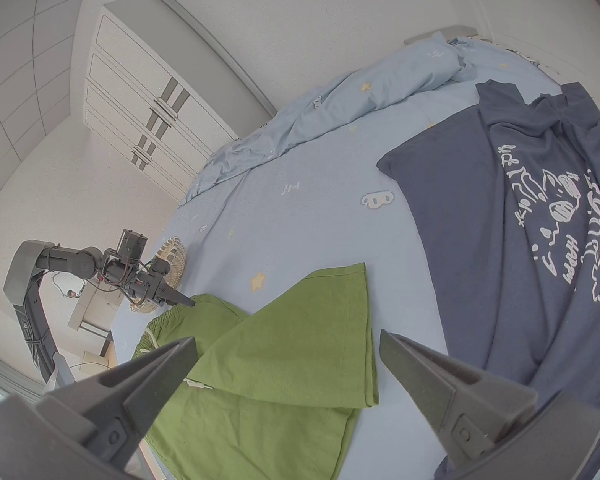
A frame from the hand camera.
Point (196, 405) is at a depth of 22.8 cm.
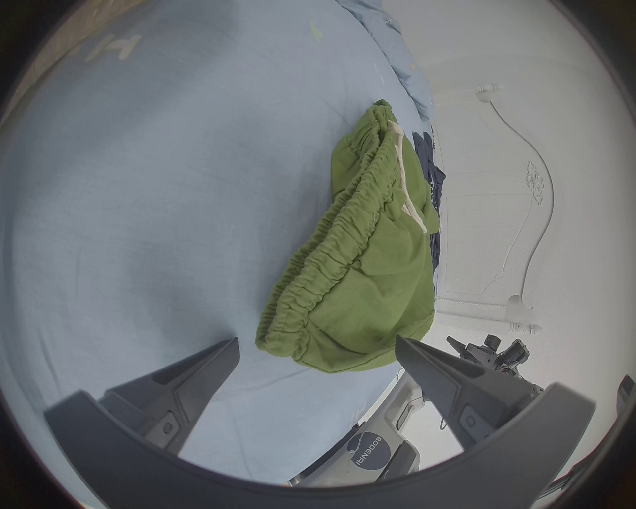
Point (255, 203) is at a depth of 9.4 cm.
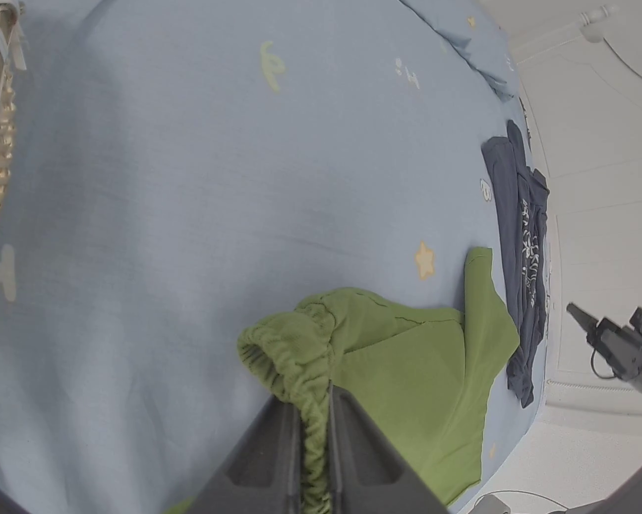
Point (448, 217) is at a depth of 29.1 cm.
